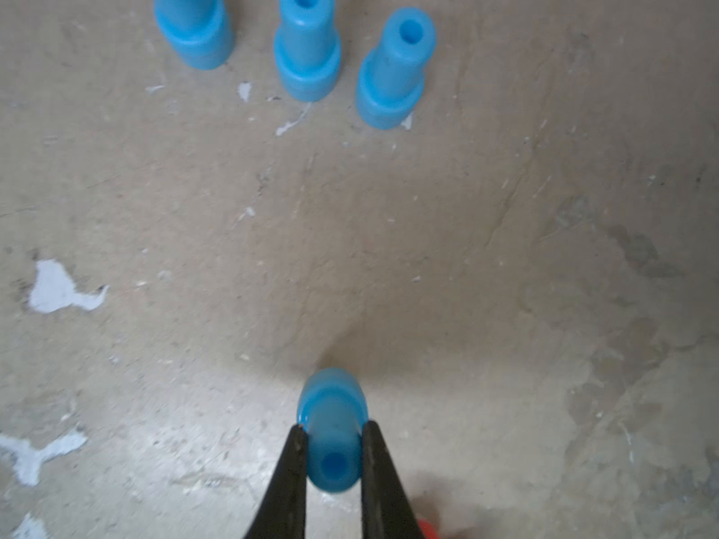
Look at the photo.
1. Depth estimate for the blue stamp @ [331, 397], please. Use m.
The camera sees the blue stamp @ [331, 397] at a depth of 0.104 m.
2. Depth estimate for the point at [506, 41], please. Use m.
The camera sees the point at [506, 41] at a depth of 0.145 m.
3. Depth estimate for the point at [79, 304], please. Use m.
The camera sees the point at [79, 304] at a depth of 0.116 m.
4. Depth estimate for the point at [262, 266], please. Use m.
The camera sees the point at [262, 266] at a depth of 0.128 m.
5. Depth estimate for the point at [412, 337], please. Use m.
The camera sees the point at [412, 337] at a depth of 0.141 m.
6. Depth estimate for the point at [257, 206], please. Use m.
The camera sees the point at [257, 206] at a depth of 0.127 m.
